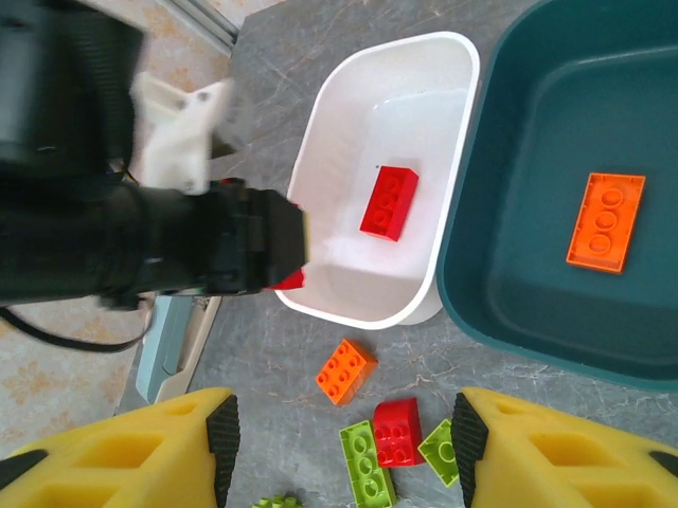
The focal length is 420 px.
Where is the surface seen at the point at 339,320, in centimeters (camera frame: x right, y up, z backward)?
(-0.3, -5.3, -31.4)

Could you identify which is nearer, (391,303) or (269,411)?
(391,303)

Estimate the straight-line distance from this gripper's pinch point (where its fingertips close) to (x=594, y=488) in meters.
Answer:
0.050

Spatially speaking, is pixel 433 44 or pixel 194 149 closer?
pixel 194 149

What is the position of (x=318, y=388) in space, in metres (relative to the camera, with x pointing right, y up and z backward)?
(-0.023, -0.130, -0.388)

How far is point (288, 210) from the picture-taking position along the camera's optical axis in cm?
26.1

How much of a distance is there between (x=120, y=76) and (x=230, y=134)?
3.91 inches

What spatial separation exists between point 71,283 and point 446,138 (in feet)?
1.022

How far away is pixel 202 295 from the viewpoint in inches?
9.33

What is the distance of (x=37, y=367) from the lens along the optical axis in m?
0.570

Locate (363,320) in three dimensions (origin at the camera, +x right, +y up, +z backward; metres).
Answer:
(0.015, -0.052, -0.309)

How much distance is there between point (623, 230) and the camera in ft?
0.857

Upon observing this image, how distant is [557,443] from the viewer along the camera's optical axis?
0.070 meters

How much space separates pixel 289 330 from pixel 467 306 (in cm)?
20.8

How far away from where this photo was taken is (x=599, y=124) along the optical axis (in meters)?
0.300

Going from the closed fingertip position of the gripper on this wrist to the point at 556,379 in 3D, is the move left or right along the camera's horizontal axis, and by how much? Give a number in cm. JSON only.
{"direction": "right", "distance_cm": 14.2}

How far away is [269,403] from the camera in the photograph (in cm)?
41.9

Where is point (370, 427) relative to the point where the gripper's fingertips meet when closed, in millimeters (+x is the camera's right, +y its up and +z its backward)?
(21, -106, -237)

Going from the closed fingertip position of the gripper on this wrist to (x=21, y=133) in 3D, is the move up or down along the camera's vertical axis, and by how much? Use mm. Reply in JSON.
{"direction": "up", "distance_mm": 74}

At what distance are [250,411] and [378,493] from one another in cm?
17.2

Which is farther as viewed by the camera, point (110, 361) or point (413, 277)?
point (110, 361)

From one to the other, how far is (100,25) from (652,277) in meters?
0.313

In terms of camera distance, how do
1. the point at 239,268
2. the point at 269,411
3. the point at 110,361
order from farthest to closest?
the point at 110,361 → the point at 269,411 → the point at 239,268

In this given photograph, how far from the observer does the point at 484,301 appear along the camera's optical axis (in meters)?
0.308

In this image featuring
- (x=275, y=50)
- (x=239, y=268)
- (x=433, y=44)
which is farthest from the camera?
(x=275, y=50)

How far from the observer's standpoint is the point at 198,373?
500 mm

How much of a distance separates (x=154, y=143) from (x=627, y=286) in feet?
1.010
